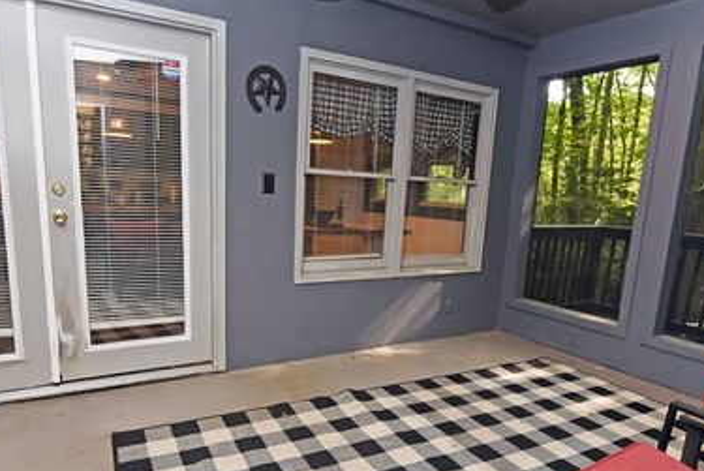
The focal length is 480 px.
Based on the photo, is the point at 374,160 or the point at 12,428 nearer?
the point at 12,428

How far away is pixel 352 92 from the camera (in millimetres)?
3413

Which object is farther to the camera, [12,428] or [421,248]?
[421,248]

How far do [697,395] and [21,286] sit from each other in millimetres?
4018

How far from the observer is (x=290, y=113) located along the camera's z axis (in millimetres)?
3097

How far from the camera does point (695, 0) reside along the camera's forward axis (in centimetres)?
320

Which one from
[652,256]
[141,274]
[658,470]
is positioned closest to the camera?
[658,470]

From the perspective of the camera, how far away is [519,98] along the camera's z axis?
4208 millimetres

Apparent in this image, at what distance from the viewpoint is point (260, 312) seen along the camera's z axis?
3112 millimetres

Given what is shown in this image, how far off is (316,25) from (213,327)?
2.00 metres

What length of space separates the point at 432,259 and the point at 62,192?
8.78 feet

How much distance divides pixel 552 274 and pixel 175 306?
3.28 metres

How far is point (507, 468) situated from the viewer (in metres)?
2.07

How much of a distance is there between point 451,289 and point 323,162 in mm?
1557

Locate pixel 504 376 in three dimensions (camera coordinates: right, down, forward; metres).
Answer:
(1.03, 0.97, 3.20)

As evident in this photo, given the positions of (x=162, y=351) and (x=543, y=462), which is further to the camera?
(x=162, y=351)

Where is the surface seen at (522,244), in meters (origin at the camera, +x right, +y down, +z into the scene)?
(1.48, 0.11, 4.23)

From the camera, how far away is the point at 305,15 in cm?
312

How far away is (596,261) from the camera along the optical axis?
167 inches

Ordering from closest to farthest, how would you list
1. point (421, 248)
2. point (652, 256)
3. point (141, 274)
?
point (141, 274) → point (652, 256) → point (421, 248)

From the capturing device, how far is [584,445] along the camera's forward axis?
2305mm

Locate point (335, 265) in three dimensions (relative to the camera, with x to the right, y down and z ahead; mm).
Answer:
(-129, 237, 3474)

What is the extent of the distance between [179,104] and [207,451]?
1.89 meters
